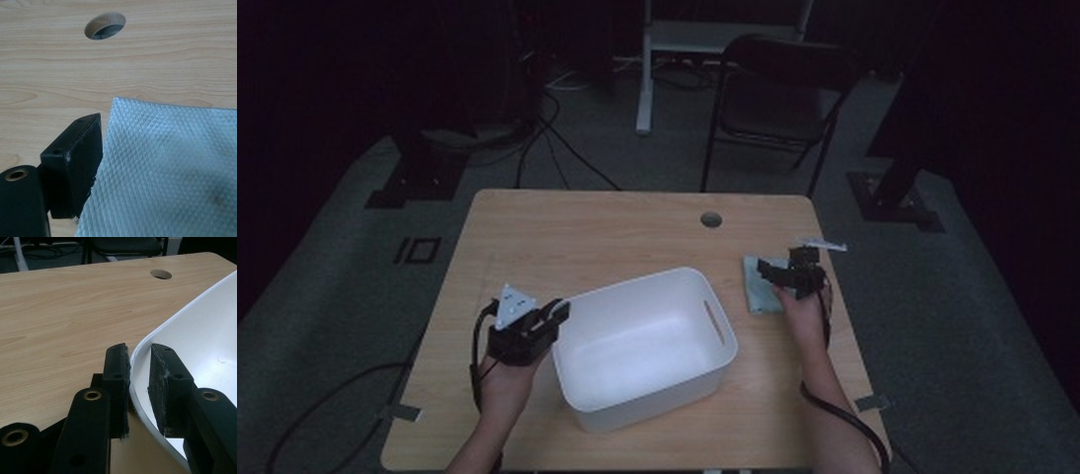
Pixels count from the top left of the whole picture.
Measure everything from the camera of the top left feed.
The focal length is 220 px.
The distance from the camera to the cloth at <175, 163> is 0.13m.
The distance of the cloth at <175, 163> from pixel <26, 113> is about 0.15m.
Comparing pixel <169, 21> with pixel <211, 214>, the object at greater depth is pixel <169, 21>.
Pixel <83, 29> and pixel <228, 121> are 0.20m apart.
The segment joining pixel <169, 21> and pixel <180, 127> has a length of 0.14m.
Pixel <70, 91> and pixel <211, 214> sit about 0.16m from each other.
Pixel <228, 121> appears at a camera distance of 0.13m.
